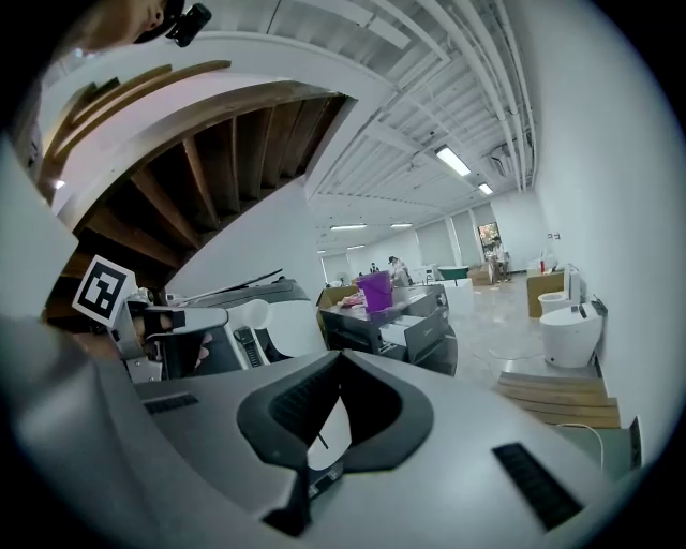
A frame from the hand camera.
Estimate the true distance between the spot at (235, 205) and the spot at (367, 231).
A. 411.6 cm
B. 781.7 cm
A

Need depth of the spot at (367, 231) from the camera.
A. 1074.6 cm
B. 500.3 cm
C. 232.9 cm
B

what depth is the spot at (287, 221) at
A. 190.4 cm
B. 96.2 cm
A

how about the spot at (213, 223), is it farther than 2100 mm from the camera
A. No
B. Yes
A

